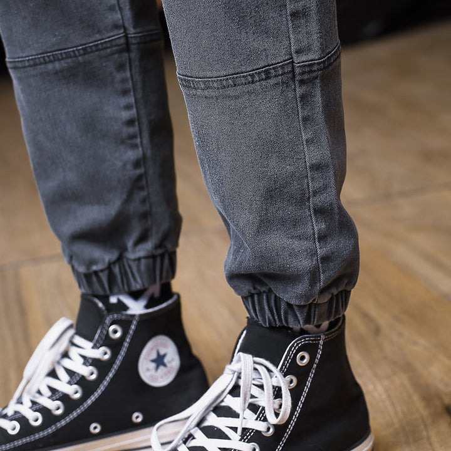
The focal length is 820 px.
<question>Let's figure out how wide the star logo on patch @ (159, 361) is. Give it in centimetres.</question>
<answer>5.9 cm</answer>
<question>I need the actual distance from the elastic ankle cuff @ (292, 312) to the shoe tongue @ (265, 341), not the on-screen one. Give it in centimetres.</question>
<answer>4.9 cm</answer>
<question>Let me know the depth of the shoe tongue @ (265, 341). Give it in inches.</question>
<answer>32.1 in</answer>
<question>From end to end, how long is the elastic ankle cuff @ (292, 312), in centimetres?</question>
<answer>9.5 cm</answer>
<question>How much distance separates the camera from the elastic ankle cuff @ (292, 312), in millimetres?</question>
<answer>789 mm</answer>
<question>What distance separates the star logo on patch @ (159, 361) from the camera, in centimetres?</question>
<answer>92.9 cm</answer>
